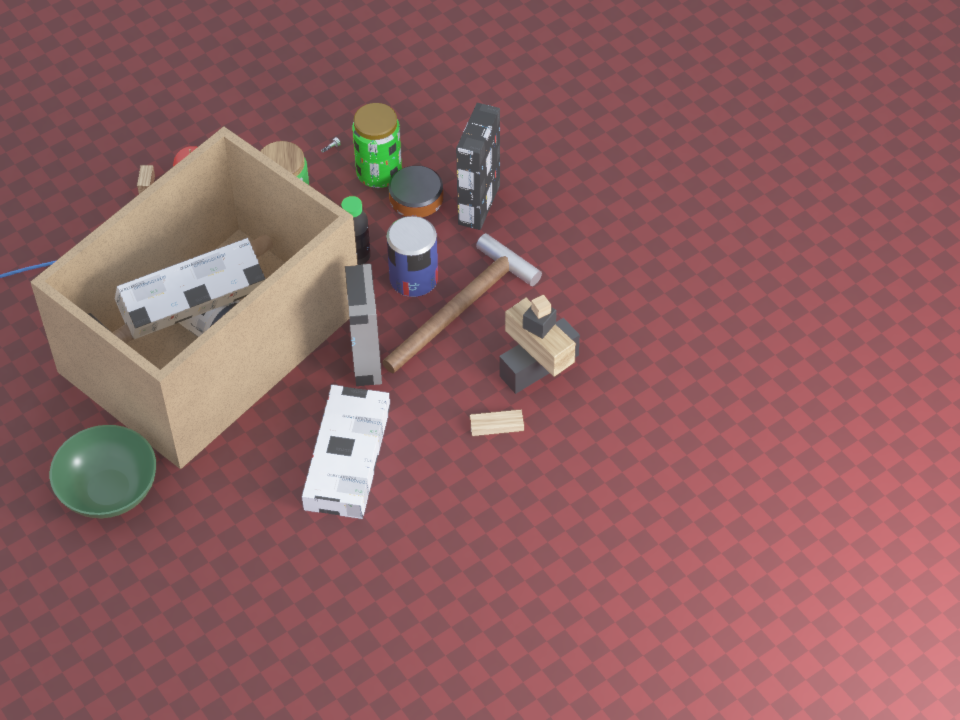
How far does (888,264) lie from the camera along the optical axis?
3.187 m

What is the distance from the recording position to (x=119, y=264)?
3.028m

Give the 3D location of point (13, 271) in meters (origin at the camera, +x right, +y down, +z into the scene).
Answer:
(-0.714, -0.135, 3.187)

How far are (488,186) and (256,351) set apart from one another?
481 mm

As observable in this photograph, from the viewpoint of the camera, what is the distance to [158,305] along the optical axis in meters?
2.956

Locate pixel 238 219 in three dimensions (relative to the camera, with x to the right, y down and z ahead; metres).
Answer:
(-0.372, -0.217, 3.211)

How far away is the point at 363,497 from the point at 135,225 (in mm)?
519

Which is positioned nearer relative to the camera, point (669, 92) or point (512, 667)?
point (512, 667)

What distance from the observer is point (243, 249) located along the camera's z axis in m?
3.002

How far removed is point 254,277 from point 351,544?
0.413 m

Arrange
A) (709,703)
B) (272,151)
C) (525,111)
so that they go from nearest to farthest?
(709,703) → (272,151) → (525,111)

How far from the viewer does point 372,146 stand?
3196mm

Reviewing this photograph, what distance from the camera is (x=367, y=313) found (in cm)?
292.5

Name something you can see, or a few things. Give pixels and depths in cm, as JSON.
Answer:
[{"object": "box", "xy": [363, 324], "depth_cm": 294.1}]

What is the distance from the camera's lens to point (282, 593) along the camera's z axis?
2865 mm

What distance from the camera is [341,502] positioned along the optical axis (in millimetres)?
2906

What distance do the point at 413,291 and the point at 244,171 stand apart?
310mm

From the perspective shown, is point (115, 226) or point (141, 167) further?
point (141, 167)
